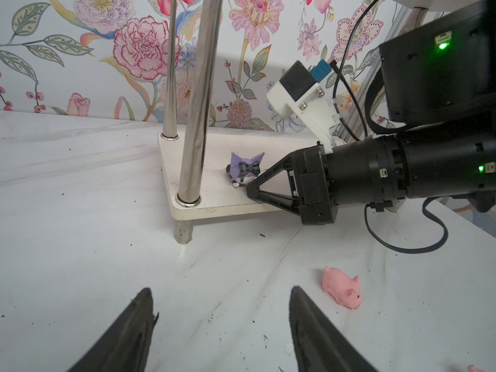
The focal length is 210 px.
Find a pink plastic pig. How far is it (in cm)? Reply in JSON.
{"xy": [339, 285], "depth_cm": 25.2}
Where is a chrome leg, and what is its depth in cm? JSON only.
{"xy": [170, 119], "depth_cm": 34.3}
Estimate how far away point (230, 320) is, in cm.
21.5
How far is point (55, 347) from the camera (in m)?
0.172
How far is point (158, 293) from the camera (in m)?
0.222
